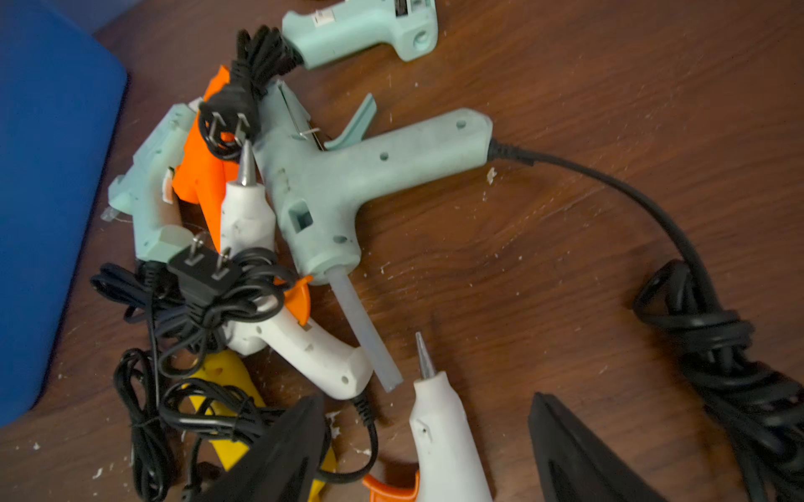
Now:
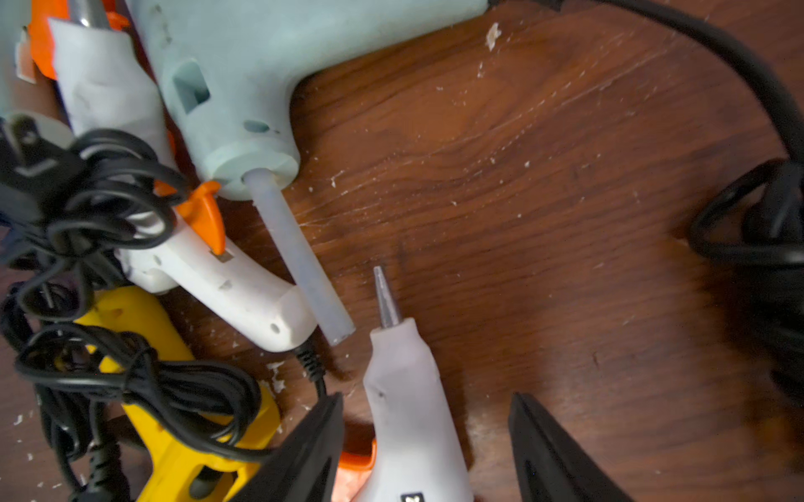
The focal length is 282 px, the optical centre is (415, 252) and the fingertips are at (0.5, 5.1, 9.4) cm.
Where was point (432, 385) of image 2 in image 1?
[462, 423]
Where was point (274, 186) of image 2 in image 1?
[346, 276]
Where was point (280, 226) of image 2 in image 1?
[349, 304]
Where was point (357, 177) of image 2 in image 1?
[400, 266]
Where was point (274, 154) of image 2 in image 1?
[349, 255]
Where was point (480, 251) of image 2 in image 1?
[491, 319]
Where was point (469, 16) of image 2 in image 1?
[475, 167]
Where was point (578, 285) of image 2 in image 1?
[564, 344]
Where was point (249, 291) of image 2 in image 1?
[326, 352]
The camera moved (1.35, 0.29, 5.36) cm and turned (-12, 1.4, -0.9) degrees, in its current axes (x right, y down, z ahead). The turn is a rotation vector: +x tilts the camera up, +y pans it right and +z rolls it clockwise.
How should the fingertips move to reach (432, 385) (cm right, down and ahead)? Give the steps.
Match in image 1: (462, 423)
Lens distortion: small, but non-square pixels can throw off triangulation
Depth ≈ 11.5 cm
Right of the camera ≈ 0.7 cm
Down from the camera ≈ 5.1 cm
From the fingertips = (right, down, depth) − fingertips = (0.7, 5.1, 11.5) − (0.5, 5.1, 9.4) = (0.2, 0.0, 2.1) cm
Would the fingertips close on that exact spot? no
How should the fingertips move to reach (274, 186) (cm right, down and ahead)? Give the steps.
Match in image 1: (346, 276)
Lens distortion: small
Without the rotation = (346, 276) rotated by (12, -1.4, 0.9) degrees = (338, 216)
Disparity in x = 338 − 274 = 64 px
Pixels from centre = 338 − 415 = -77 px
Depth = (focal length × move right − pixels from centre × move ahead) ÷ disparity = (282 × 1.35 − (-77) × 5.36) ÷ 64 = (380.7 − (-412.72)) ÷ 64 = 793.42 ÷ 64 = 12.4 cm
Right of the camera ≈ -6.2 cm
Down from the camera ≈ -2.7 cm
From the fingertips = (right, down, depth) − fingertips = (-6.2, -2.7, 12.4) − (0.5, 5.1, 9.4) = (-6.7, -7.8, 3.0) cm
Would the fingertips close on that exact spot? no
